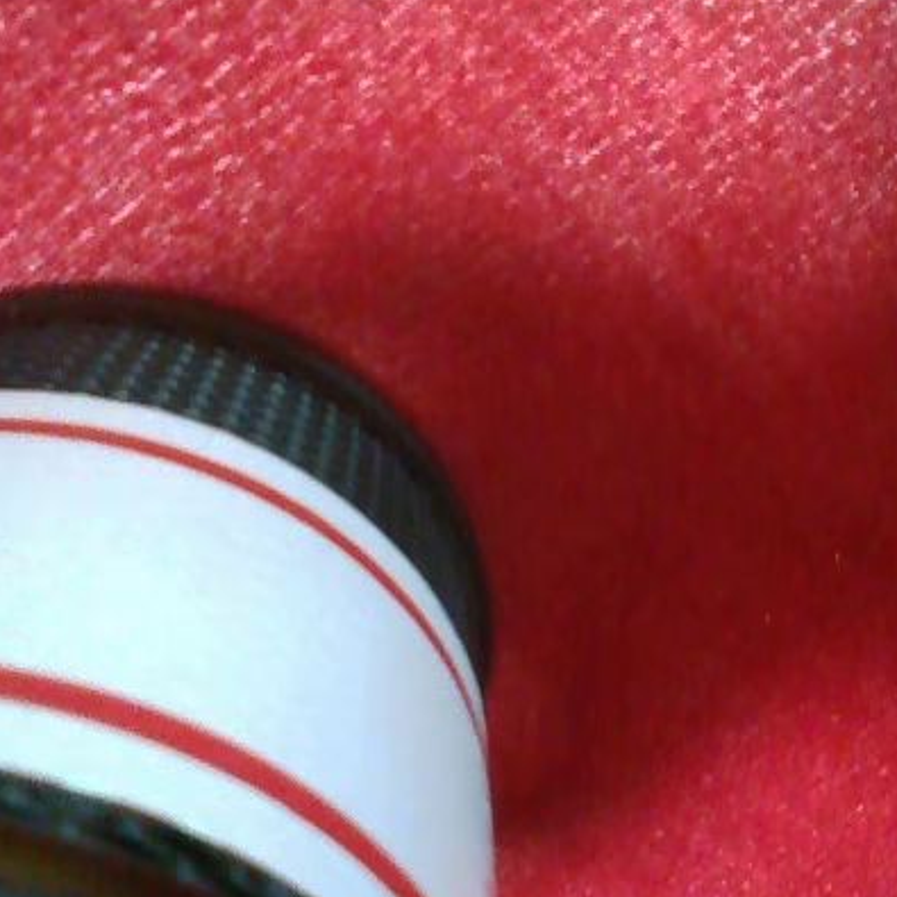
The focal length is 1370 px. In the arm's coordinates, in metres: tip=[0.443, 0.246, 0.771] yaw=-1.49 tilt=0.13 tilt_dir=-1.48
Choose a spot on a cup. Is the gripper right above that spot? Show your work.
Cup: at (146, 616)
Where the gripper would land: (565, 583)
Offset right in the image ~ -0.034 m
Offset up in the image ~ 0.034 m (measured in the arm's xy plane; from this camera angle, the point appears below the landing spot)
Image right, in the arm's axes = (cos(yaw), sin(yaw)) = (cos(-1.49), sin(-1.49)) = (0.081, -0.997)
Image up, in the arm's axes = (-sin(yaw), cos(yaw)) = (0.997, 0.081)
Move = offset right * image right + offset up * image up = -0.034 * (0.081, -0.997) + 0.034 * (0.997, 0.081) = (0.031, 0.037) m
Goal = tip + move = (0.443, 0.246) + (0.031, 0.037) = (0.474, 0.283) m
Distance to move = sqrt(0.031**2 + 0.037**2) = 0.048 m
Lined up (within 0.02 m)? 0.048 >= 0.02, so no
